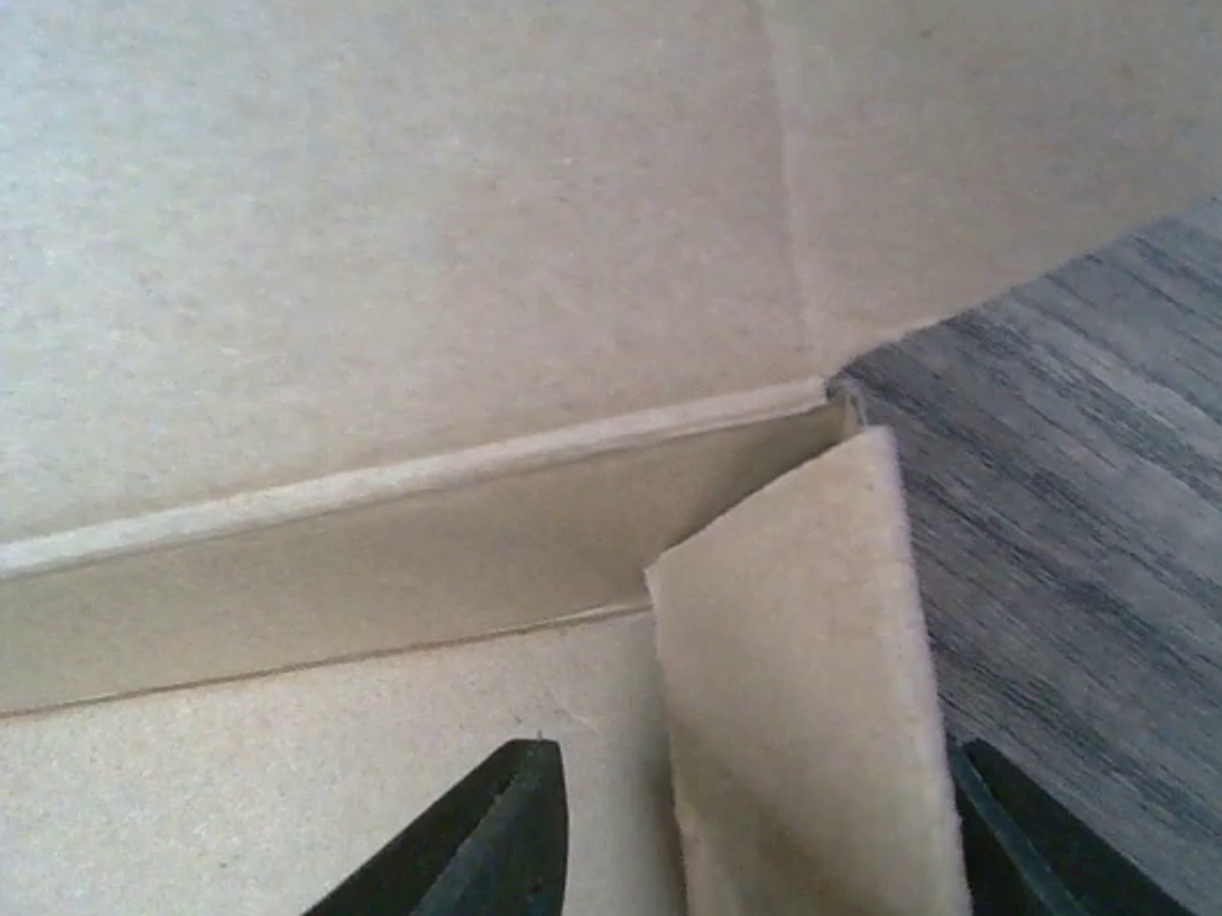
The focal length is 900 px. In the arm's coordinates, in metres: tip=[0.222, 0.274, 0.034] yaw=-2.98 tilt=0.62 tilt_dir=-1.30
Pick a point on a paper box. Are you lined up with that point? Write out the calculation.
Paper box: at (451, 253)
Where the gripper would land if lowered straight down: (745, 793)
Gap right in the picture ≈ -0.043 m
Gap up in the picture ≈ 0.071 m
Picture right, in the arm's axes = (cos(yaw), sin(yaw)) = (cos(-2.98), sin(-2.98)) = (-0.987, -0.161)
Picture up, in the arm's axes = (-sin(yaw), cos(yaw)) = (0.161, -0.987)
Move = gap right × picture right + gap up × picture up = -0.043 × (-0.987, -0.161) + 0.071 × (0.161, -0.987) = (0.054, -0.063) m
New position = tip + move = (0.222, 0.274) + (0.054, -0.063) = (0.276, 0.211) m
Distance to move = √(0.054² + (-0.063)²) = 0.083 m
Lined up (within 0.02 m)? 0.083 ≥ 0.02, so no
